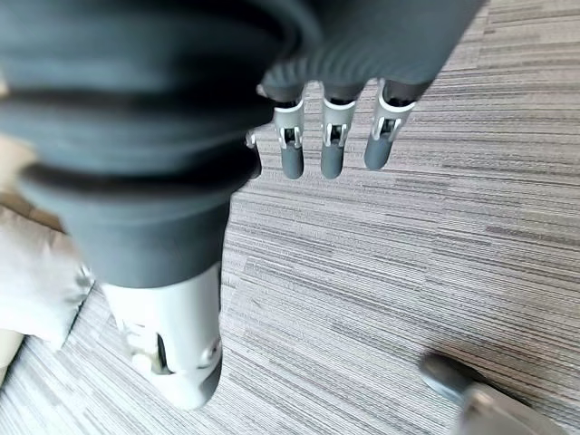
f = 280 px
- When you look at this picture and think about how far things are from the camera, which would you say is nearer, pixel (171,333) or pixel (74,361)? Use a full sentence.
- Checking pixel (171,333) against pixel (74,361), the one with less depth is pixel (171,333).
- Between pixel (479,197) and pixel (275,323), which is further from where the shot was taken? Use a full sentence.
- Comparing pixel (275,323) with pixel (479,197), the object at greater depth is pixel (275,323).
- If I drew a straight line from pixel (481,109) to pixel (74,361), how long would it be (millimetres)? Use a full sentence.
- The distance separating pixel (481,109) and pixel (74,361) is roughly 1346 mm.
- Please identify which of pixel (330,275) and pixel (160,202) is nearest the camera. Use a full sentence.
- Between pixel (330,275) and pixel (160,202), the lens is nearest to pixel (160,202).
- What is the distance between the camera and pixel (481,109) (millimetres)? Use a full sentence.
- From the lens, pixel (481,109) is about 633 mm away.
